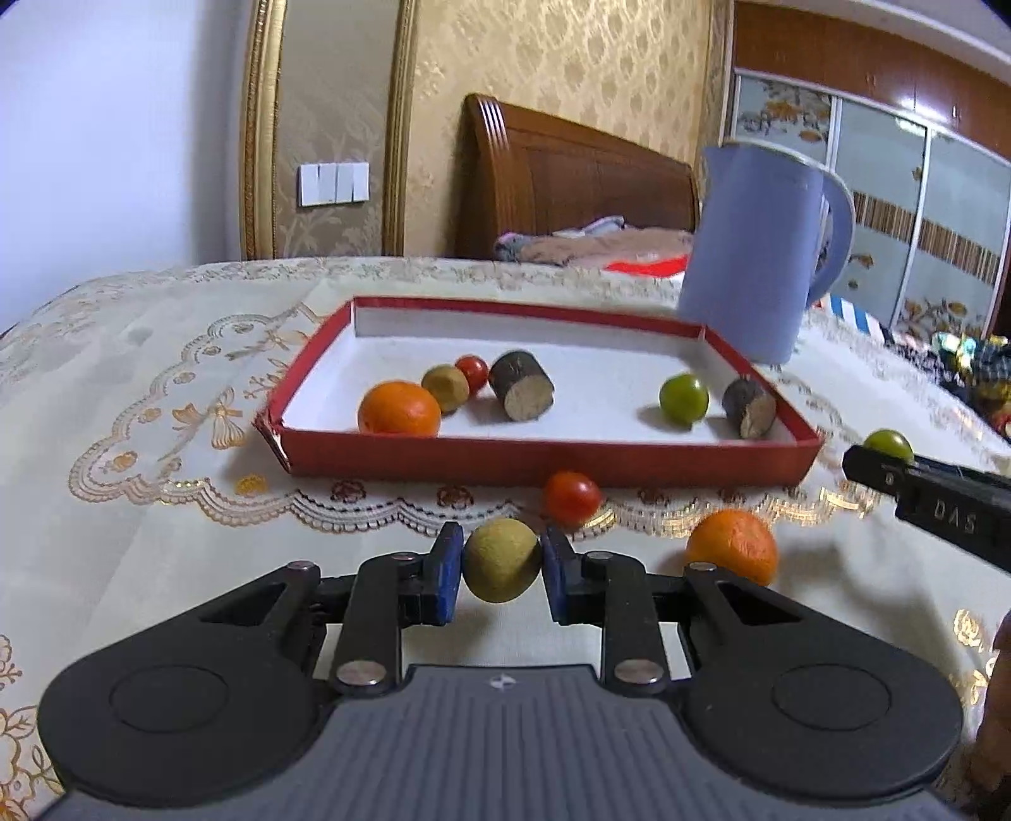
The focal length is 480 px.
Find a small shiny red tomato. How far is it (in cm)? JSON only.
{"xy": [574, 497], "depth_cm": 21.4}
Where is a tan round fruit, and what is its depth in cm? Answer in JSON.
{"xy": [503, 548], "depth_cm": 13.5}
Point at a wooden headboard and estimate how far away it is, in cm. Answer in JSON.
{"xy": [542, 172], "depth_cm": 131.3}
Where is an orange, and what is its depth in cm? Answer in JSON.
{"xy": [735, 540], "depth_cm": 18.0}
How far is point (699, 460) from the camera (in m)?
0.241
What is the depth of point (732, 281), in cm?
43.6
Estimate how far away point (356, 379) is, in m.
0.322
